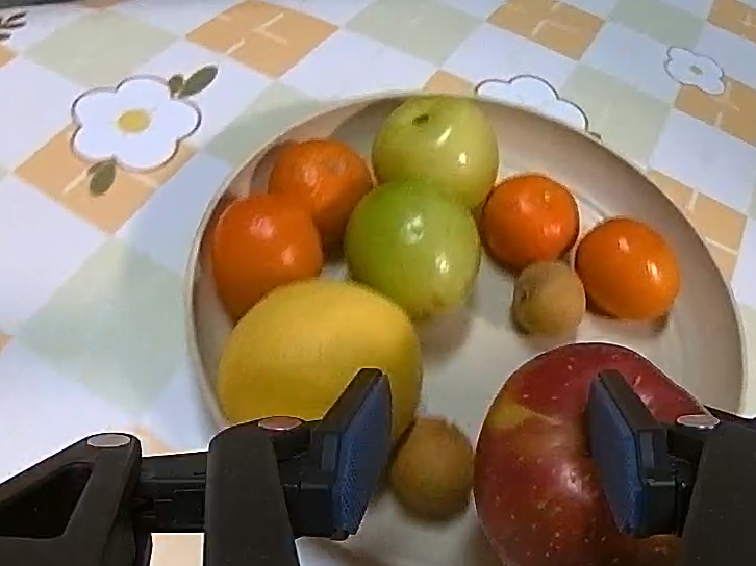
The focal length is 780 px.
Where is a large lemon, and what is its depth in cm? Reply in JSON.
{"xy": [295, 350], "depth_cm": 19.7}
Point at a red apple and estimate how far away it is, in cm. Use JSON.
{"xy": [538, 495], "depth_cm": 15.4}
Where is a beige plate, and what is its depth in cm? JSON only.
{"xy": [475, 345], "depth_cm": 27.5}
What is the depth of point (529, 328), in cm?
27.6
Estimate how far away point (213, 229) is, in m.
0.251
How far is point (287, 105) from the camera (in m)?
0.334
